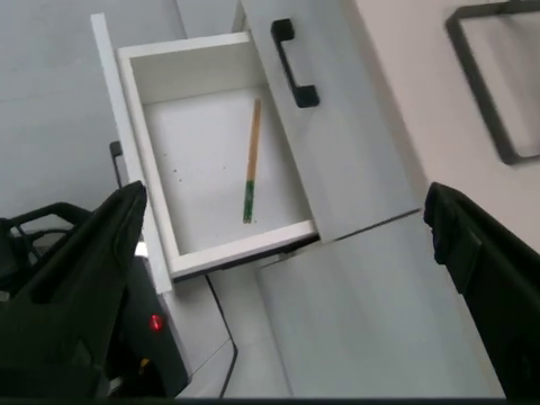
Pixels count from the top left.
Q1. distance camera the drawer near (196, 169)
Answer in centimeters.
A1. 62.7 centimeters

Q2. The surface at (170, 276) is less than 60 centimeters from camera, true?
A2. Yes

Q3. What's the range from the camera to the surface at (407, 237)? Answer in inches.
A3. 11.2 inches

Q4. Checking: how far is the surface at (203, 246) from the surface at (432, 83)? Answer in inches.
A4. 17.4 inches

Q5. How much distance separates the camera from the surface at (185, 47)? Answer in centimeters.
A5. 52.6 centimeters

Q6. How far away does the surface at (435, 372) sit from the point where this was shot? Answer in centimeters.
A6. 29.2 centimeters

